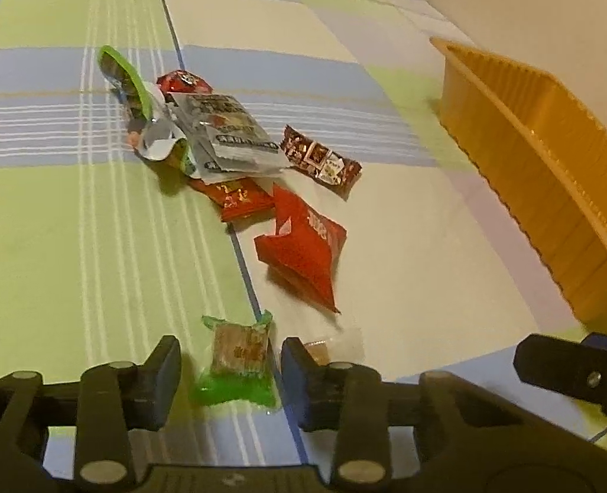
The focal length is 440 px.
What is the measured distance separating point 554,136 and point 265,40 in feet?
1.051

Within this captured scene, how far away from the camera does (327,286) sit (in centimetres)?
19.1

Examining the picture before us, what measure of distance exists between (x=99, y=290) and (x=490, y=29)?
64.4 centimetres

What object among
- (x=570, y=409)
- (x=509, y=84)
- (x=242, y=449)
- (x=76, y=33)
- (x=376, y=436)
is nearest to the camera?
(x=376, y=436)

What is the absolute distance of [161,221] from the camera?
211mm

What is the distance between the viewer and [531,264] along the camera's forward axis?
28.4 centimetres

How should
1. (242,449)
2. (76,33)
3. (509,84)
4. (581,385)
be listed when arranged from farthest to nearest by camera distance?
(509,84) > (76,33) > (242,449) > (581,385)

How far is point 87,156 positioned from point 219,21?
23.4 cm

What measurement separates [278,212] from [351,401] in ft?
0.435

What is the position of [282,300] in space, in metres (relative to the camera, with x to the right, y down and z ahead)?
(-0.010, 0.025, 0.204)

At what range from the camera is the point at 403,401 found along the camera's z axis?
96 millimetres

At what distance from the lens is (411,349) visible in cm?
20.9

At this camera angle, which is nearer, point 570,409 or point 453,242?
point 570,409

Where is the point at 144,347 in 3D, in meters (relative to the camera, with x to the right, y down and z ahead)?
(-0.064, 0.042, 0.168)

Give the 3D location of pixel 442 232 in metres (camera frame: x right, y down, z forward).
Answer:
(0.089, -0.008, 0.272)

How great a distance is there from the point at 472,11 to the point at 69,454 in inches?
28.75

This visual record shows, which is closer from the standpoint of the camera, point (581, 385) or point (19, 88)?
point (581, 385)

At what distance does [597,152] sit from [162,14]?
457 mm

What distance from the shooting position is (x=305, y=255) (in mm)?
187

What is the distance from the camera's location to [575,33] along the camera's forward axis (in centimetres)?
44.1

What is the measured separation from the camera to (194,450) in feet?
0.488

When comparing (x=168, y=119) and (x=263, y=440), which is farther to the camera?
(x=168, y=119)

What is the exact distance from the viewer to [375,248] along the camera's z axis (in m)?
0.244
